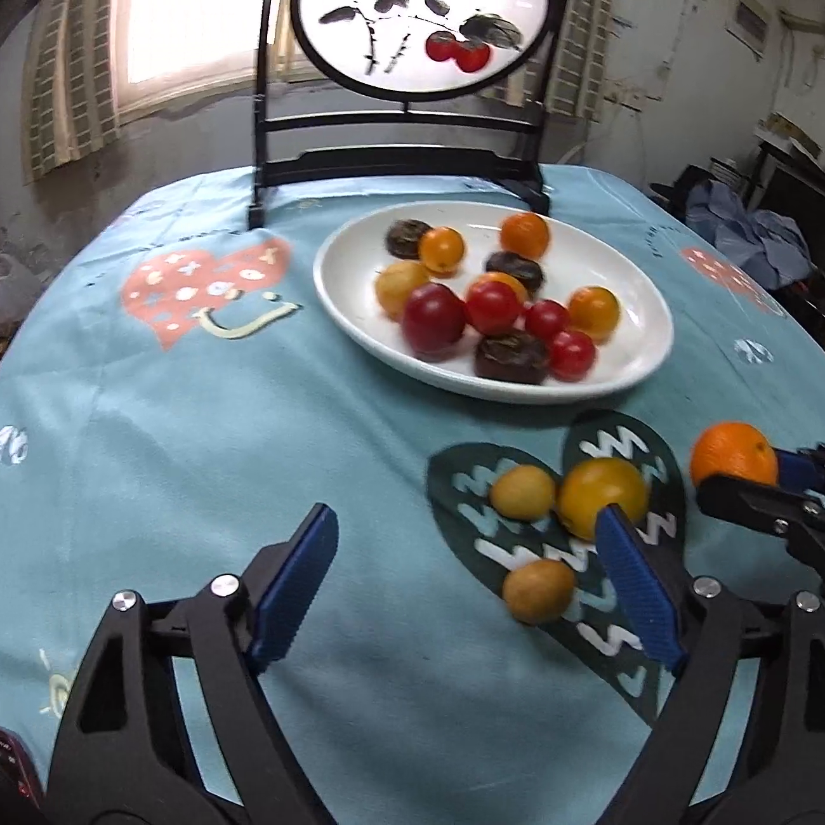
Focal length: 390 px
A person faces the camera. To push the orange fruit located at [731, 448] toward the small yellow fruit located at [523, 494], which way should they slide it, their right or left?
Right
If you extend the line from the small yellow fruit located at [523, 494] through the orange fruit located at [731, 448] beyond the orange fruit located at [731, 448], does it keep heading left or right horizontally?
Right
